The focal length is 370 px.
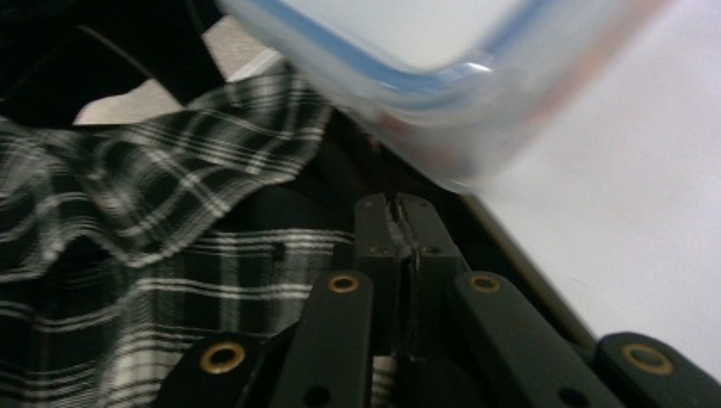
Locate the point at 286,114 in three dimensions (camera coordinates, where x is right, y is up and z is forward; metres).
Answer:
(-0.063, 0.076, 0.316)

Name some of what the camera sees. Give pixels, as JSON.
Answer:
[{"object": "plaid sleeve", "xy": [128, 230]}]

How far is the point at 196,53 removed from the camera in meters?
0.415

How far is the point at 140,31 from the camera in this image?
14.82 inches

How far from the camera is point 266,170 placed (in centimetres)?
28.1

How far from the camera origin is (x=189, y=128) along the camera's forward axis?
324 mm

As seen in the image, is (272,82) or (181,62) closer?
(272,82)

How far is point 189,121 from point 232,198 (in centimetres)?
13.5

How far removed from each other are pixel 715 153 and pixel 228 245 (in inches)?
9.39

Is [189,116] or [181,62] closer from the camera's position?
[189,116]

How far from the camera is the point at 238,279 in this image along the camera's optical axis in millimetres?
219

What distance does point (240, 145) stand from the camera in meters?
0.302

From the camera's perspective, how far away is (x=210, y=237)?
0.232 m

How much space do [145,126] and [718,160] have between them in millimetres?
382

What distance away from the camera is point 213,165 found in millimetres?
266

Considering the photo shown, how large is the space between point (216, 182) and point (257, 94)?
130 mm

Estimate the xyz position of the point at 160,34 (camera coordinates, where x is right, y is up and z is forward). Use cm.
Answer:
(-21.0, 17.8, 38.7)

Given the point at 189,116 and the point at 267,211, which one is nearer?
the point at 267,211
